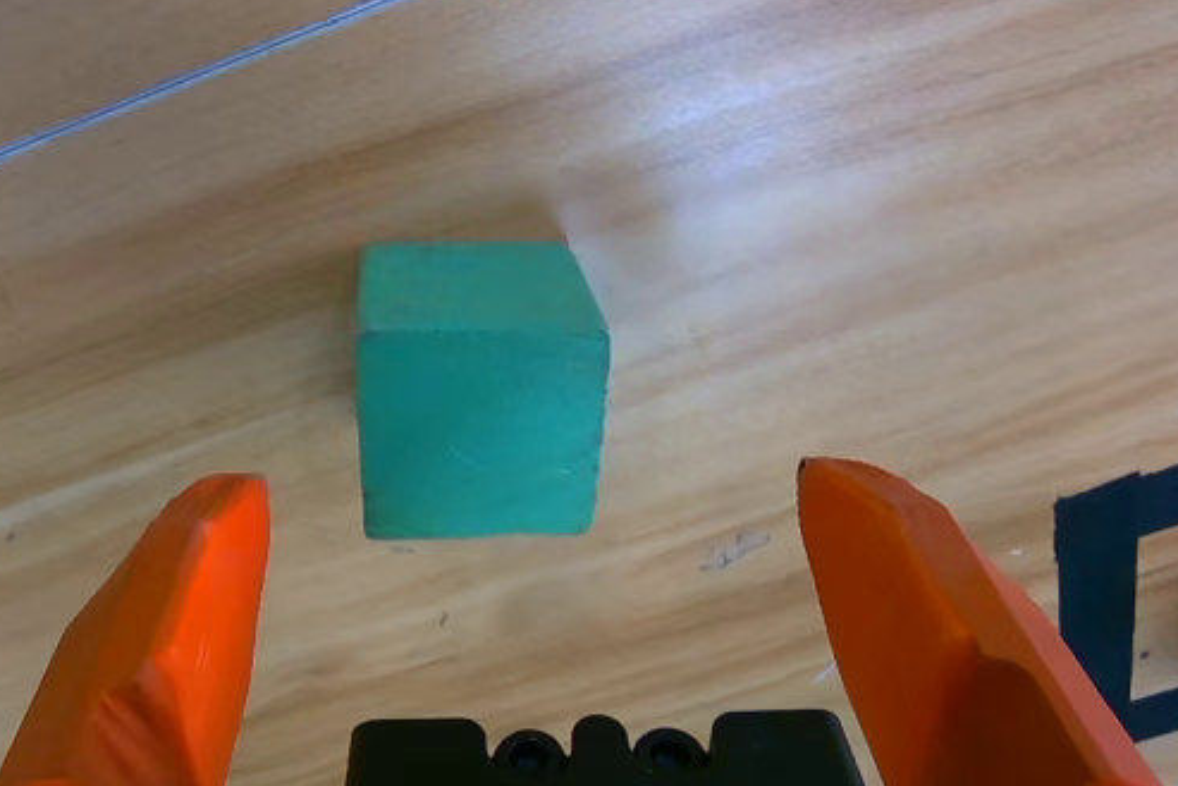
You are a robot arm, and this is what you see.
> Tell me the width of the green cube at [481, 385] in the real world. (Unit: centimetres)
about 4.0 centimeters
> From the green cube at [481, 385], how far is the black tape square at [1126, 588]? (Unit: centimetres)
about 19.6 centimeters
